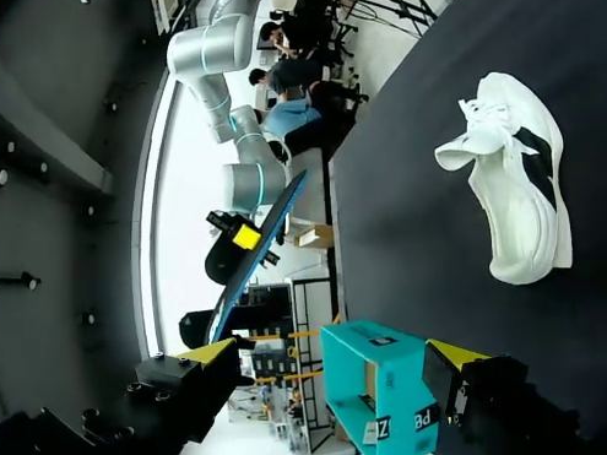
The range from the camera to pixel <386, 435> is 14.3in.
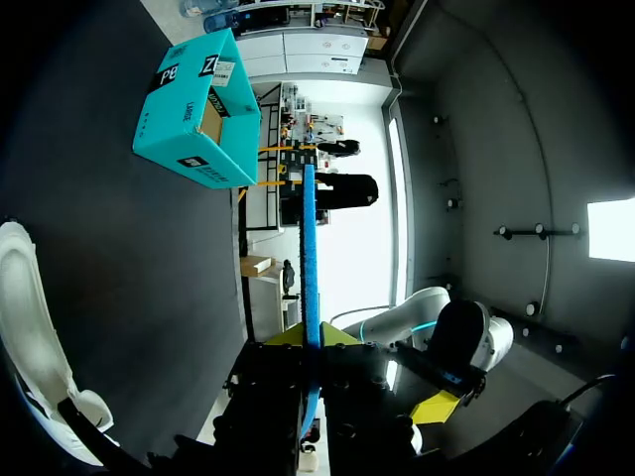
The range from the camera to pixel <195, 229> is 20.7in.
